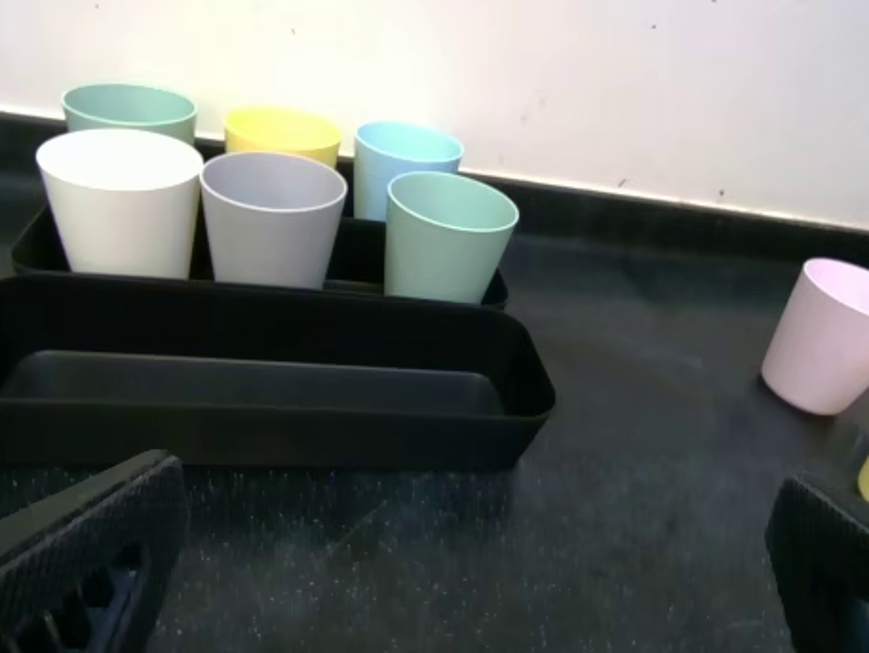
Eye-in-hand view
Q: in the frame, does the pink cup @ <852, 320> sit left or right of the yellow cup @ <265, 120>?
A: right
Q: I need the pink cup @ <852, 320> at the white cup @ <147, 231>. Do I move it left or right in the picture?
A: left
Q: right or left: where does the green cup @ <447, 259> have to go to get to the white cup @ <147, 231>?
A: left
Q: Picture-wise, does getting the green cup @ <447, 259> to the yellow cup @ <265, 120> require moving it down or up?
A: up
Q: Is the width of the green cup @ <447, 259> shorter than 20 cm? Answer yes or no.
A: yes
